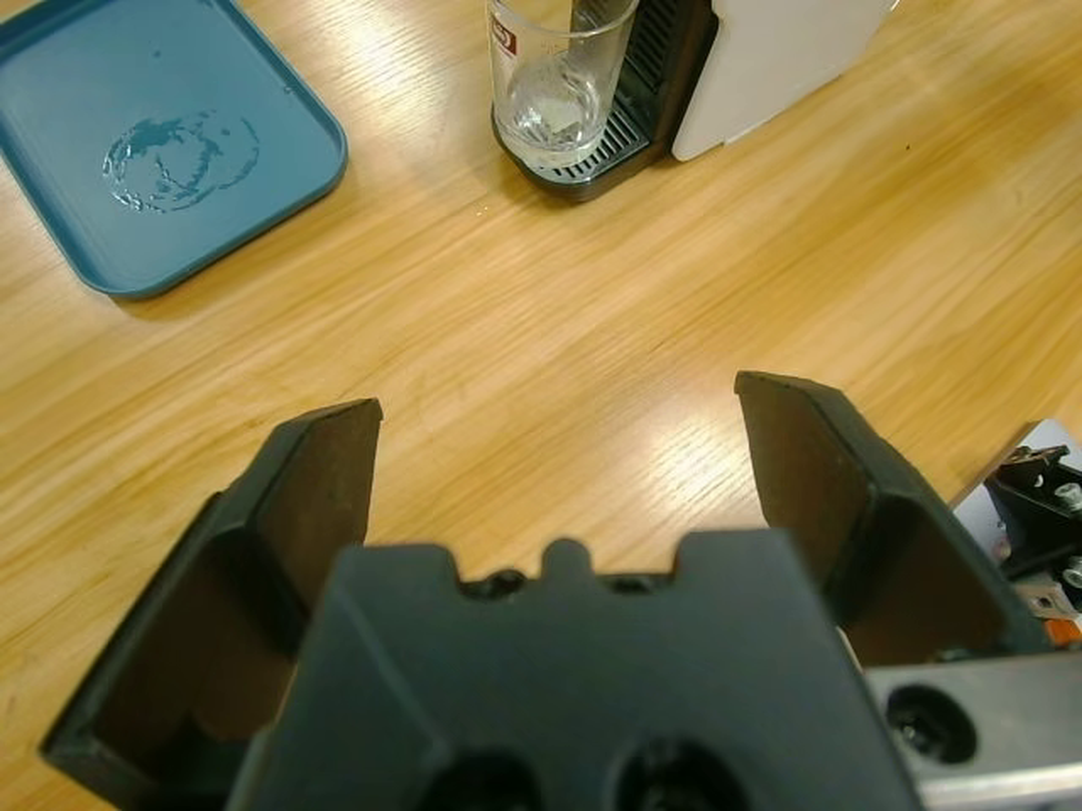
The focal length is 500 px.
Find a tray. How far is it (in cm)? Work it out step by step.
Location: (102, 188)
Endpoints: (24, 193), (271, 45)
Span in pixels = √((271 − 24)² + (193 − 45)²) = 288 px
Real span ≈ 17.2 cm
Distance = focal length × real span / span in pixels = 500 × 17.2 / 288 = 29.9 cm
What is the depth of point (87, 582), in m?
0.25
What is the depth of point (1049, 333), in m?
0.34
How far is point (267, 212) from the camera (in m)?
0.30
